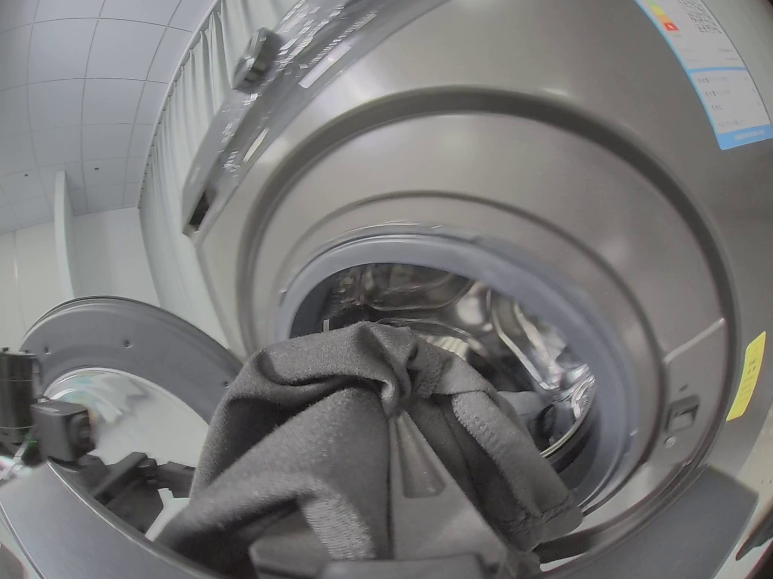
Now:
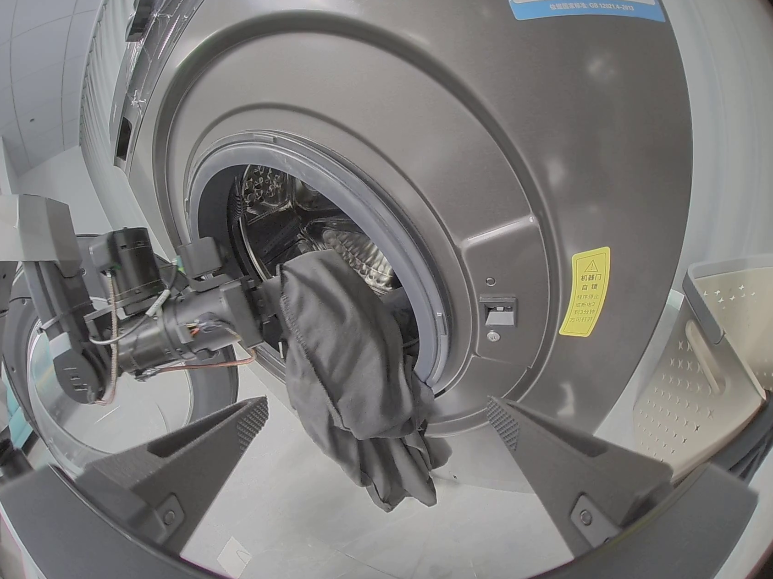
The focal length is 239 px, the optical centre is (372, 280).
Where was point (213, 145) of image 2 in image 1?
[353, 233]
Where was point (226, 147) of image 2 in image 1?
[378, 238]
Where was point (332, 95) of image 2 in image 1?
[557, 194]
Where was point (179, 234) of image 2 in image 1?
[253, 329]
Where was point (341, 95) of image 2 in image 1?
[569, 197]
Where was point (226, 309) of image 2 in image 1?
moved
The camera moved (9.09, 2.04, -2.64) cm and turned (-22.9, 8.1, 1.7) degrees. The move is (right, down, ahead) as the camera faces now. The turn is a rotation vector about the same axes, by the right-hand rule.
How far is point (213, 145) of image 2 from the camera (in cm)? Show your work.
Match in image 1: (353, 233)
Lens distortion: too large to triangulate
Depth by eye ≈ 15.1 cm
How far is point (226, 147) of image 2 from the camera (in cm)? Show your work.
Match in image 1: (378, 238)
Lens distortion: too large to triangulate
Depth by eye ≈ 14.6 cm
